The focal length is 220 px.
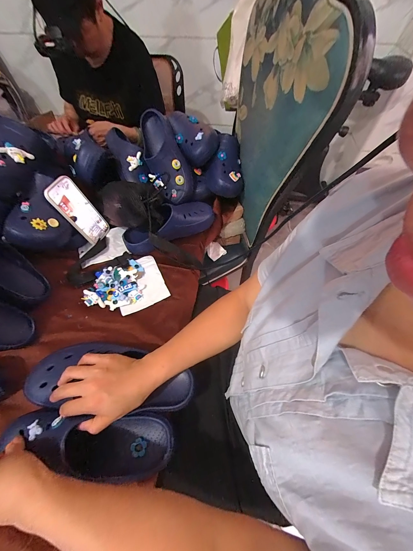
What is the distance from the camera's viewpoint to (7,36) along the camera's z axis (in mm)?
1310

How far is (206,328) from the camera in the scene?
0.39 metres

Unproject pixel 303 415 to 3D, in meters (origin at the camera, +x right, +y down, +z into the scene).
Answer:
(0.088, 0.127, 0.192)

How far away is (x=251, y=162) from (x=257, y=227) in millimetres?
193

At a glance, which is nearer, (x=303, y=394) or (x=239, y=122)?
(x=303, y=394)

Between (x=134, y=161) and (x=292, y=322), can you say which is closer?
(x=292, y=322)

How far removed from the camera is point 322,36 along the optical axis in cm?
37.3

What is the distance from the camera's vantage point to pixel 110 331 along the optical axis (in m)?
0.47

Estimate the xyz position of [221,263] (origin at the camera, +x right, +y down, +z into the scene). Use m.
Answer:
(0.055, -0.040, 0.790)

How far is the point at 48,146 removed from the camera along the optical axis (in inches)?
23.25

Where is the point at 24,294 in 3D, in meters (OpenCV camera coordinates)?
(-0.384, 0.041, 0.462)

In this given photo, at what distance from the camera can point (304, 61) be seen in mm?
412

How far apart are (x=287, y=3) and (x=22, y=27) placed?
1555mm

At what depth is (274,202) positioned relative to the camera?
0.61 m

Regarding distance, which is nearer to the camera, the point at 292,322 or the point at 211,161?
the point at 292,322

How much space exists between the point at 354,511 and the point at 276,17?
2.479 feet

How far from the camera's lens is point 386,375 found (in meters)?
0.13

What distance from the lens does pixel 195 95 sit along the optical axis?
1397 millimetres

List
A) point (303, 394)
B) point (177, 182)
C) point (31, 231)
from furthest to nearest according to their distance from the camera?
point (177, 182) → point (31, 231) → point (303, 394)

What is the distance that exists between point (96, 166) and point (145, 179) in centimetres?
13.4

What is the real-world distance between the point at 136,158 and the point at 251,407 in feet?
2.25

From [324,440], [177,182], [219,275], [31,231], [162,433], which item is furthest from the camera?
[219,275]

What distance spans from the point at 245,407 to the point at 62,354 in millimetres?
338
